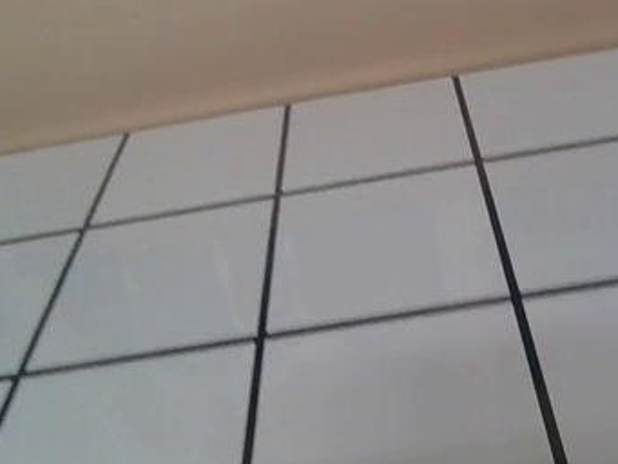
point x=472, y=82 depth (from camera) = 16.3 inches
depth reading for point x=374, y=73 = 18.7 inches
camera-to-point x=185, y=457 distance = 9.6 inches
